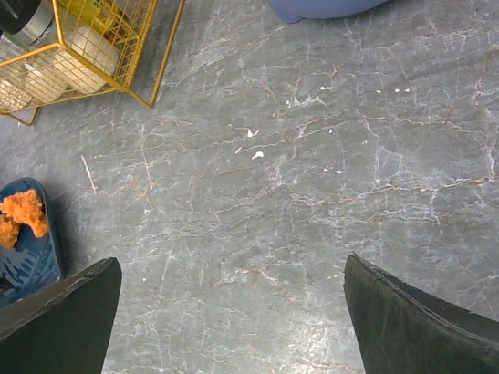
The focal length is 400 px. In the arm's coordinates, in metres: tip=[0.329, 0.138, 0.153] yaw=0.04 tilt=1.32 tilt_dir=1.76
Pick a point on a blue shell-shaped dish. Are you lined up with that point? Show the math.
Blue shell-shaped dish: pixel (27, 264)
Where the gripper would land if lowered vertically: (342, 315)
Offset right in the picture ≈ -0.351 m
Offset up in the picture ≈ 0.084 m
Picture right, in the arm's axes = (cos(yaw), sin(yaw)) = (cos(0.04), sin(0.04)) = (0.999, 0.040)
Picture up, in the arm's axes = (-sin(yaw), cos(yaw)) = (-0.040, 0.999)
Move = offset right × picture right + offset up × picture up = -0.351 × (0.999, 0.040) + 0.084 × (-0.040, 0.999) = (-0.354, 0.070) m
Target = tip + move = (0.329, 0.138) + (-0.354, 0.070) = (-0.025, 0.208) m
Length of the move = √((-0.354)² + 0.070²) = 0.361 m
Lined up (within 0.02 m)? 0.361 ≥ 0.02, so no
